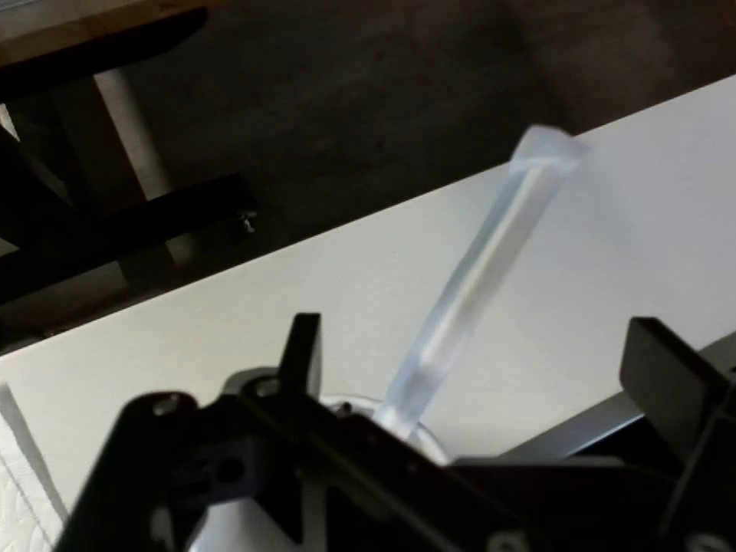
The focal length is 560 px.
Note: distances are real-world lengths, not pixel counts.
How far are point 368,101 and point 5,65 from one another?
2.979 feet

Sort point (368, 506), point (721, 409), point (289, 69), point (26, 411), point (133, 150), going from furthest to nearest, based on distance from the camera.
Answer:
point (289, 69), point (133, 150), point (26, 411), point (721, 409), point (368, 506)

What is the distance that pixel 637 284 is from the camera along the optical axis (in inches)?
13.71

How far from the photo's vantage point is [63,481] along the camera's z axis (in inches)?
10.85

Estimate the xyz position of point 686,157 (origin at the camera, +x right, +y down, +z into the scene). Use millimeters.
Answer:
(210, -78, 372)

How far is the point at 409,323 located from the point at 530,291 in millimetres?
77

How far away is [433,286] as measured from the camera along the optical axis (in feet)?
1.072

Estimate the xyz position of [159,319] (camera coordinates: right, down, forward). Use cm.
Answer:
(-11.1, 2.3, 29.8)

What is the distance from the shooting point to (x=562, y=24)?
1.397 m

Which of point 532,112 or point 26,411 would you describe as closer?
point 26,411

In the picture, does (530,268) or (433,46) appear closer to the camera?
(530,268)

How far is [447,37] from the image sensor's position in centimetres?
133.9

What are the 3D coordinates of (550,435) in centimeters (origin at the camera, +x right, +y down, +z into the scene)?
(10.3, 9.1, 31.9)

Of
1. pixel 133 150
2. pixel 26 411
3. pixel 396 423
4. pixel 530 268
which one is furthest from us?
pixel 133 150

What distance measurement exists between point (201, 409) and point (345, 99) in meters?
1.230

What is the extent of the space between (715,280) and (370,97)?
103.0 cm

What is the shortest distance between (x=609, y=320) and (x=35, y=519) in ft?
1.068

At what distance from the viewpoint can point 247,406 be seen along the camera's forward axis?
11.1 cm

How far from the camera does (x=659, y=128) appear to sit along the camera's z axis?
1.224 feet

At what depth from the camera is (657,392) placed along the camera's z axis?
0.142 metres

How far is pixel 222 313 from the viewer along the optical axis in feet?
0.998

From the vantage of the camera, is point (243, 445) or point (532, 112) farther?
point (532, 112)

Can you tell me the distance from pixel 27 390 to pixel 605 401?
31.3 centimetres
